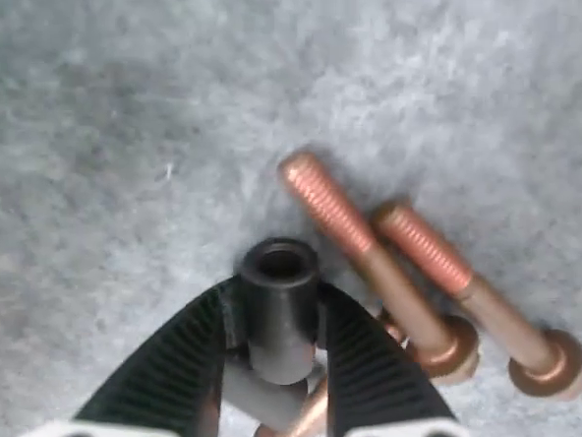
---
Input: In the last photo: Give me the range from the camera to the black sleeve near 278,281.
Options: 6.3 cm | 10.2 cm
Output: 10.2 cm
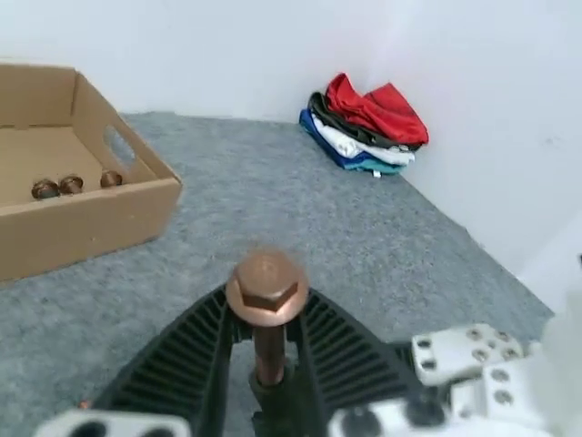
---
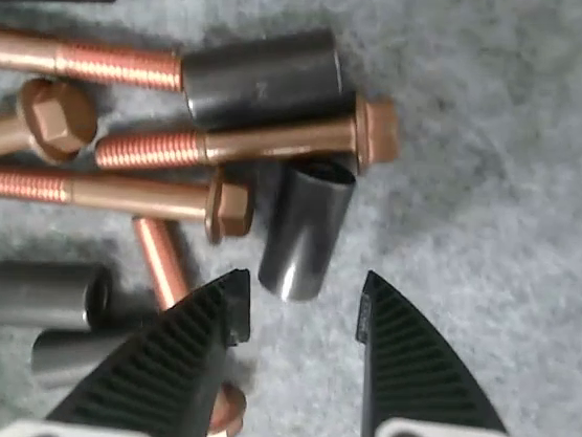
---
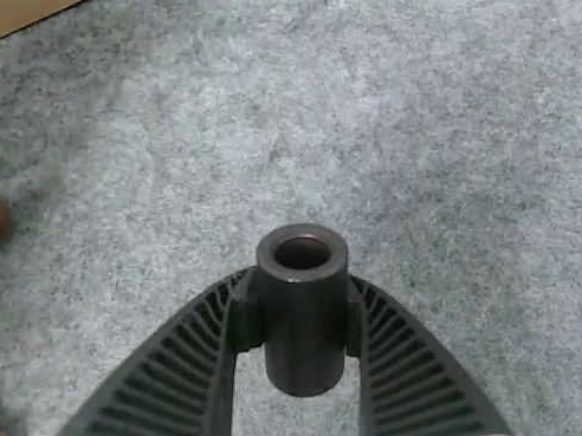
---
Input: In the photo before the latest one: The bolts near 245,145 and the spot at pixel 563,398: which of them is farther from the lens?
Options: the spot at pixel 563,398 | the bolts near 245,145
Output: the spot at pixel 563,398
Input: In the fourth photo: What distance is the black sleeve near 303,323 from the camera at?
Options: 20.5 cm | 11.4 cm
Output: 11.4 cm
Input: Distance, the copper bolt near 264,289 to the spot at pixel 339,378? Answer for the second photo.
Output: 3.1 cm
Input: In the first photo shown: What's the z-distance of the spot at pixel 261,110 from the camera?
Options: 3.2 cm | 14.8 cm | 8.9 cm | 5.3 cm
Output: 8.9 cm
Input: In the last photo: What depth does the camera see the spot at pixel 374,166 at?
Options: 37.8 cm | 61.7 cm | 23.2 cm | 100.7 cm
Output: 23.2 cm
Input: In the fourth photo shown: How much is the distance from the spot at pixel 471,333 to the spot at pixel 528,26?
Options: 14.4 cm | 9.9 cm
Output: 14.4 cm
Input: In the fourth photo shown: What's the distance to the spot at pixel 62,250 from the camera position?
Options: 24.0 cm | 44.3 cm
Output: 24.0 cm
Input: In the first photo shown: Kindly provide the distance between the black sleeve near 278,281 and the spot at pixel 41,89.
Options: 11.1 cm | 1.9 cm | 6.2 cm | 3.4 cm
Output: 6.2 cm
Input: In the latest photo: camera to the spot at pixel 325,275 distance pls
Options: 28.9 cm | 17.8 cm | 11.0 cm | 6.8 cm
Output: 11.0 cm
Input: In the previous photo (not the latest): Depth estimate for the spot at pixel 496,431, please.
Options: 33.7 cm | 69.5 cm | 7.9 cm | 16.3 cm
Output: 7.9 cm
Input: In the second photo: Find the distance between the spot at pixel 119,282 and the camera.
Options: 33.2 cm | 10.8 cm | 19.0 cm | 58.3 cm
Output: 33.2 cm
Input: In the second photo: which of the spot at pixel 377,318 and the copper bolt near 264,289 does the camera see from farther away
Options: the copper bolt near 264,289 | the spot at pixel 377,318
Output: the spot at pixel 377,318
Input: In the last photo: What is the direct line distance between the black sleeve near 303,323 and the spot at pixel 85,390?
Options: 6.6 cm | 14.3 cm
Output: 14.3 cm
